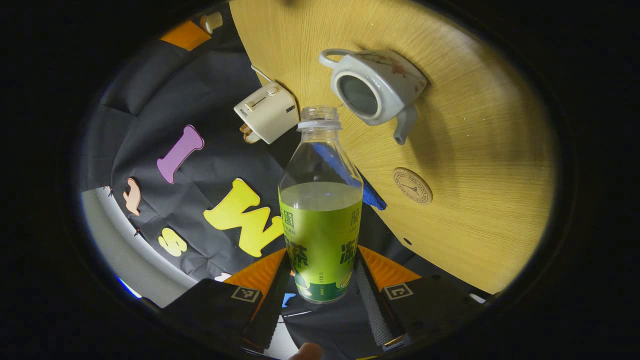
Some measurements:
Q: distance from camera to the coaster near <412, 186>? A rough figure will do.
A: The coaster near <412, 186> lies at roughly 28 centimeters from the camera.
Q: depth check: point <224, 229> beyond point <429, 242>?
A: Yes
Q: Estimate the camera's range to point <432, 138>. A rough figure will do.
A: The image puts point <432, 138> at a depth of 15 centimeters.
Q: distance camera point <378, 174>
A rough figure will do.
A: From the lens, point <378, 174> is about 37 centimeters away.
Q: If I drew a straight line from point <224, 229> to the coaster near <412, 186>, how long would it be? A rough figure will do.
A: Going straight from point <224, 229> to the coaster near <412, 186> covers 70 centimeters.
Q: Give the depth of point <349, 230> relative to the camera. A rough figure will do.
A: In camera coordinates, point <349, 230> has a depth of 10 centimeters.
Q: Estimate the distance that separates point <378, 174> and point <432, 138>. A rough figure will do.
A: Straight-line distance, point <378, 174> to point <432, 138>: 23 centimeters.
